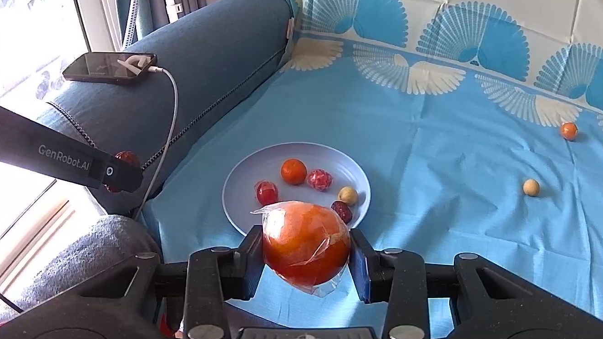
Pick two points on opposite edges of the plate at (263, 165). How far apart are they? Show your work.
Physical span ≈ 20.2 cm
Opposite edges: (222, 191), (368, 182)
Span in the image = √((368 − 222)² + (191 − 182)²) = 146 px
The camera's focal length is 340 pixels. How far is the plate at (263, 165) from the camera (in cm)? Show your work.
Depth = focal length × physical span ÷ span in the image = 340 × 20.2 ÷ 146 = 47.0 cm
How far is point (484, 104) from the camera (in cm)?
63.7
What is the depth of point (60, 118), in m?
0.375
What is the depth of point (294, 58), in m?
0.835
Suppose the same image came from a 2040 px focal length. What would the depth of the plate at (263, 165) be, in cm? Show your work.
Depth = focal length × physical span ÷ span in the image = 2040 × 20.2 ÷ 146 = 282.2 cm
